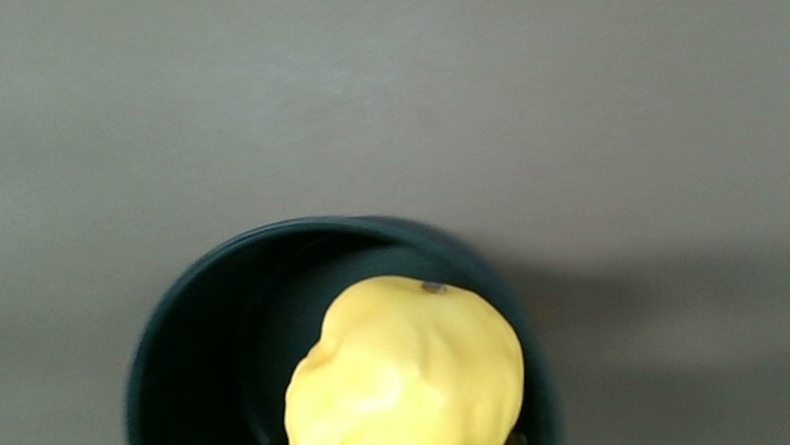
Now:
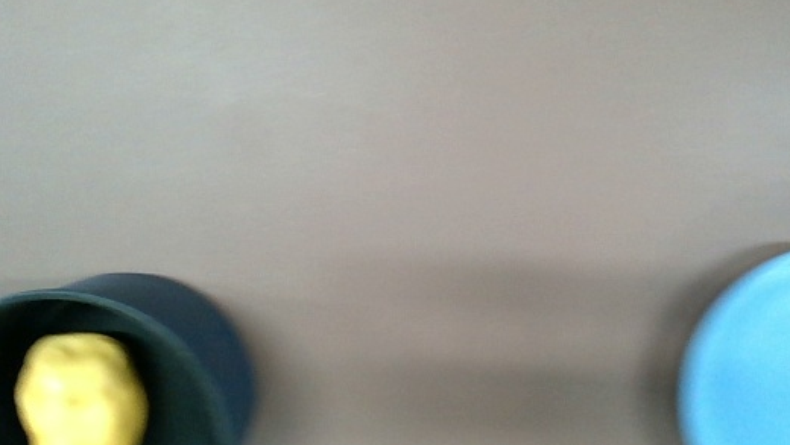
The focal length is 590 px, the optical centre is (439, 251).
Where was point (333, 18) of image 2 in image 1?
out of view
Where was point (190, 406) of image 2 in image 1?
hidden
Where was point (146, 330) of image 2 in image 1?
hidden
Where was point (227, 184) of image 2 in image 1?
[441, 78]
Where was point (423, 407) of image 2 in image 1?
[752, 331]
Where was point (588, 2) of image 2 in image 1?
out of view
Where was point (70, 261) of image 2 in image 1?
[267, 219]
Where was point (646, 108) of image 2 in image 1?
out of view
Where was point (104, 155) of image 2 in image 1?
[286, 76]
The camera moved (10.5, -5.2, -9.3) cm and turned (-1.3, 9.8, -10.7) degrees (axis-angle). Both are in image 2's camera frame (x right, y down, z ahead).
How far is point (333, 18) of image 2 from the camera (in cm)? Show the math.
Same point in image 1: out of view, so can't triangulate
Estimated depth ≈ 36.7 cm
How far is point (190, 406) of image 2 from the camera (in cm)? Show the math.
Same point in image 1: hidden, so can't triangulate
Estimated depth ≈ 38.8 cm
